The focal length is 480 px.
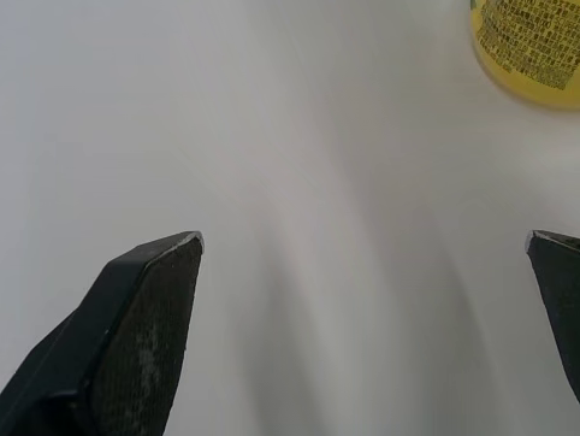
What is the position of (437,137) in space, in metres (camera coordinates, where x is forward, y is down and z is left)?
(0.134, -0.023, -0.043)

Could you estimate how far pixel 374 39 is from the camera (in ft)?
0.50

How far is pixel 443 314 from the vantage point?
0.388 feet

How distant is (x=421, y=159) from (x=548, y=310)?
0.06m

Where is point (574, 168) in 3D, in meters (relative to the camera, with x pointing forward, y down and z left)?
(0.121, -0.013, -0.076)

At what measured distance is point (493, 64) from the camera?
133 mm

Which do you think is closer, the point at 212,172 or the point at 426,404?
the point at 426,404

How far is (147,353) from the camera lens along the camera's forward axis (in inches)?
2.87

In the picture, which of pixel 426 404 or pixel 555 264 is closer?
pixel 555 264

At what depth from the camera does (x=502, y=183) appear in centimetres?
12.5

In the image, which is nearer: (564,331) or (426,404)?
(564,331)

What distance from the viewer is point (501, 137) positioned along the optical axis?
0.423ft

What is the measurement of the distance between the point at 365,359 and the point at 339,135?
2.56 inches

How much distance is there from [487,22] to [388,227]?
64 mm

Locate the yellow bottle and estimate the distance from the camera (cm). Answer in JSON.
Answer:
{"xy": [576, 7], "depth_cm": 9.8}

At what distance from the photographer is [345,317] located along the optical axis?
12.5cm

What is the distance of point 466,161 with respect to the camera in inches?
5.10

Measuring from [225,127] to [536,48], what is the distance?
9.3cm
